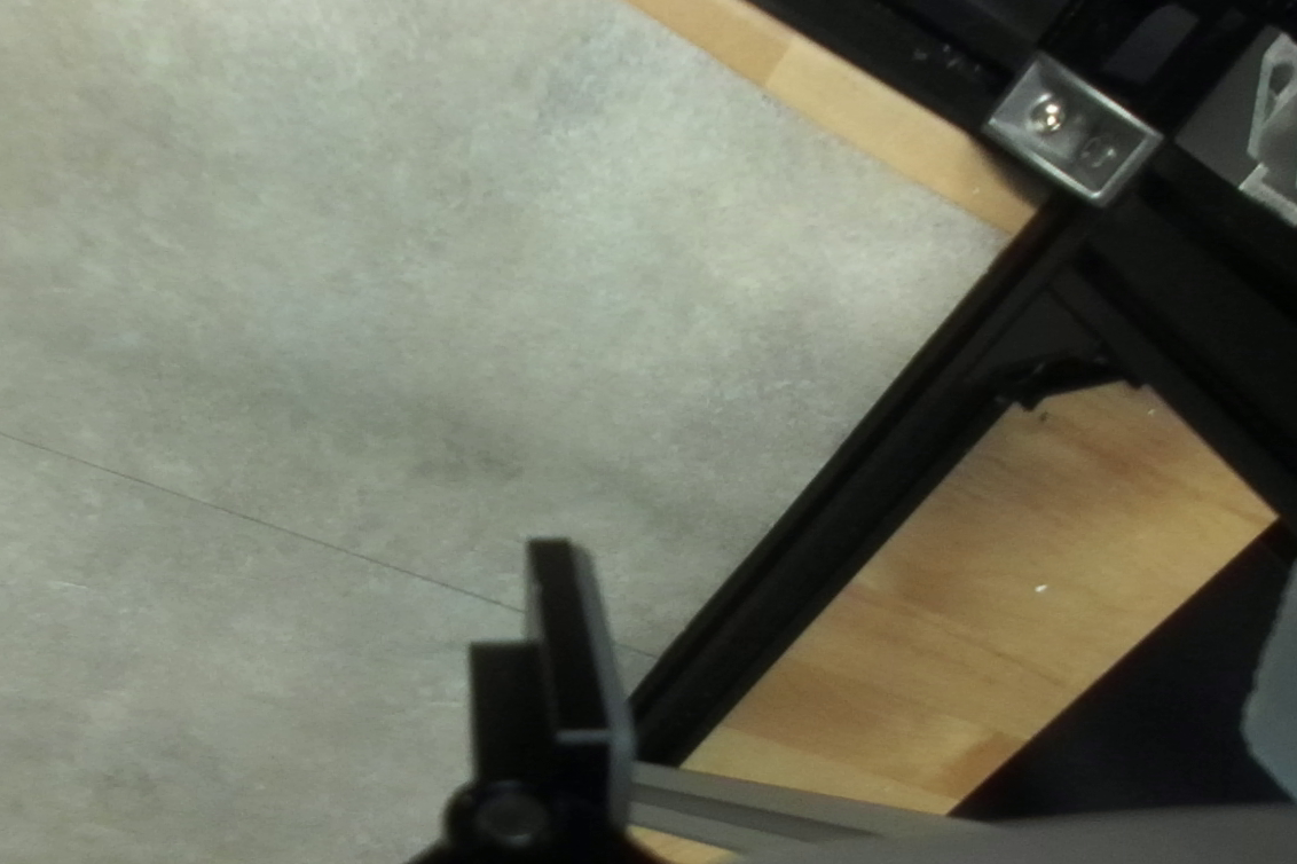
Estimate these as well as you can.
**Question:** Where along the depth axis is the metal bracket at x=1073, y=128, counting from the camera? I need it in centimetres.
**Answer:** approx. 29.3 cm

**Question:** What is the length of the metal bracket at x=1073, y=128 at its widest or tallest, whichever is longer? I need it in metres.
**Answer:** approx. 0.035 m

